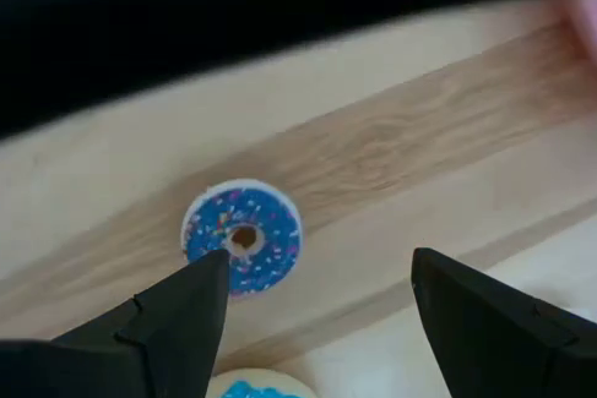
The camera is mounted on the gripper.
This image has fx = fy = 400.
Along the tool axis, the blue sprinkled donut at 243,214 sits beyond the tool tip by 5.4 cm.
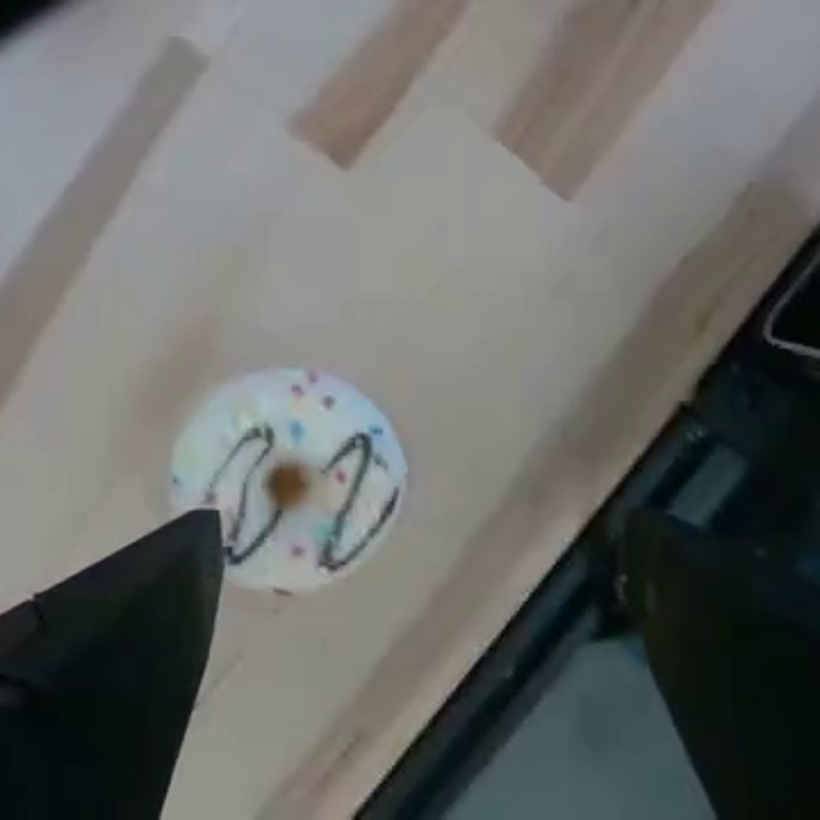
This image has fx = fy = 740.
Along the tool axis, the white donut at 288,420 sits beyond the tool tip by 5.9 cm.
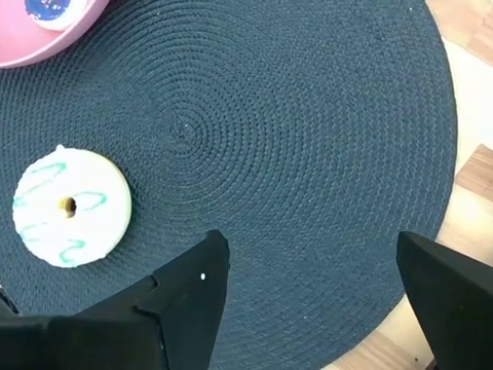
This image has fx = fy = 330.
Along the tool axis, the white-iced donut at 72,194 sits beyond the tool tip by 11.4 cm.
